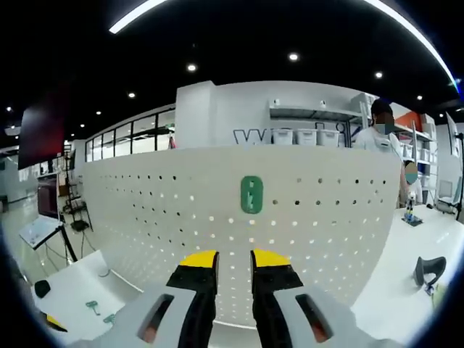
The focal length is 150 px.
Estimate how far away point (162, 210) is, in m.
0.21
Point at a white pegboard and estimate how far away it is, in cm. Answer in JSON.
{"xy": [145, 210], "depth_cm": 22.2}
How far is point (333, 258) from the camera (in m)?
0.16
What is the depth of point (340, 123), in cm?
213.0
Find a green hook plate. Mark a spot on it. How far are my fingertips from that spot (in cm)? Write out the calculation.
Where the fingertips would meet: pixel (247, 241), depth: about 12.8 cm
Green hook plate: pixel (251, 194), depth: about 17.4 cm
Ahead = object depth - fingertip depth = 17.4 - 12.8 = 4.6 cm
Right of the fingertips: about 0.9 cm
Down from the fingertips: about -3.8 cm
Distance = sqrt(ahead^2 + right^2 + down^2) = sqrt(4.6^2 + 0.9^2 + (-3.8)^2) = 6.0 cm
